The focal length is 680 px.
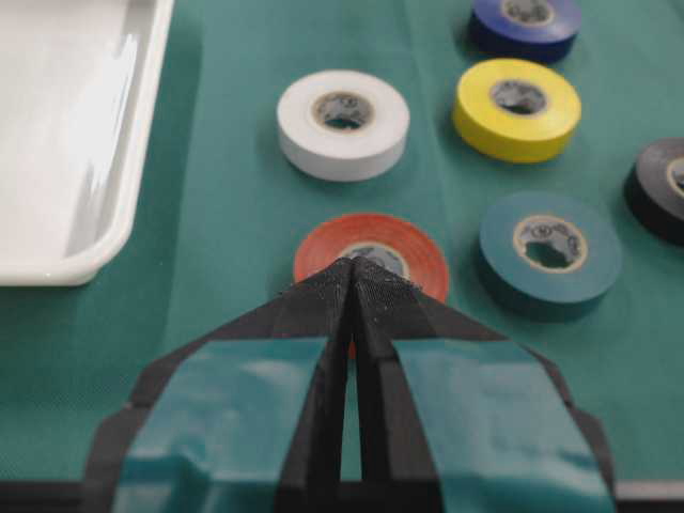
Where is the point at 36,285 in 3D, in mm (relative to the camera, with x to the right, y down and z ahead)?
(-136, 15, 314)

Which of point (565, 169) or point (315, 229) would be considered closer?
point (315, 229)

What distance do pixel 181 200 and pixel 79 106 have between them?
0.313 ft

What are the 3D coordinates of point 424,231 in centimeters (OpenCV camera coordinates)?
(4.9, -1.1, 34.8)

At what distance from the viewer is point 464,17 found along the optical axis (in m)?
0.471

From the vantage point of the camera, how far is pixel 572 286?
31.3 cm

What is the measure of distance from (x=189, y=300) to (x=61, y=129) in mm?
139

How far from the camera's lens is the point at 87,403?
0.279 meters

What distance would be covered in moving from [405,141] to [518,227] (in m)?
0.089

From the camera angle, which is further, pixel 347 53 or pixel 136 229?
pixel 347 53

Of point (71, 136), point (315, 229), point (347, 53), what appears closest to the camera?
point (315, 229)

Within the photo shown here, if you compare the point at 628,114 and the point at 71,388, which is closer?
the point at 71,388

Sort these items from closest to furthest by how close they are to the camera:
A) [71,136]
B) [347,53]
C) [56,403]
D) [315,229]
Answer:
[56,403]
[315,229]
[71,136]
[347,53]

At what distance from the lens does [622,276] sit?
33.8 centimetres

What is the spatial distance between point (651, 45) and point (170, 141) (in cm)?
33.2

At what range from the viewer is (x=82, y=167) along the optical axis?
1.183 ft

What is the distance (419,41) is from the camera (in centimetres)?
45.0

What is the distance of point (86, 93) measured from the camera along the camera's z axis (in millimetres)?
396

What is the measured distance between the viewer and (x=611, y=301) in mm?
328

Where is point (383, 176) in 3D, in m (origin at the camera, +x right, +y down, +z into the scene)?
(0.029, -0.041, 0.370)

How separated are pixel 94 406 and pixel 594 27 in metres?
0.408

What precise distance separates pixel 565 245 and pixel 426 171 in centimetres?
8.4

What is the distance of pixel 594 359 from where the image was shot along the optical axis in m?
0.307
